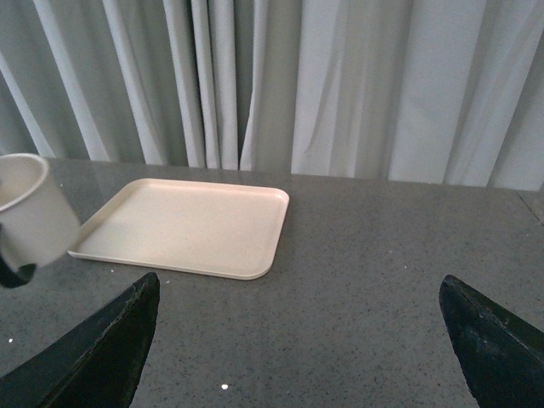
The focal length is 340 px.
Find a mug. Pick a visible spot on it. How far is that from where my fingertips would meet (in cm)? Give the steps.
Where the fingertips would meet: at (298, 284), depth ≈ 10.0 cm
Mug: at (38, 220), depth ≈ 35.1 cm
Forward = object depth − fingertip depth = 35.1 − 10.0 = 25.1 cm
Right of the fingertips ≈ -25.2 cm
Down from the fingertips ≈ -0.9 cm
Straight-line distance = √(forward² + right² + down²) = √(25.1² + (-25.2)² + (-0.9)²) = 35.6 cm
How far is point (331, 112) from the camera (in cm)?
58.7
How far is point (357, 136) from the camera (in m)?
0.61
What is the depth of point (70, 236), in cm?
40.1
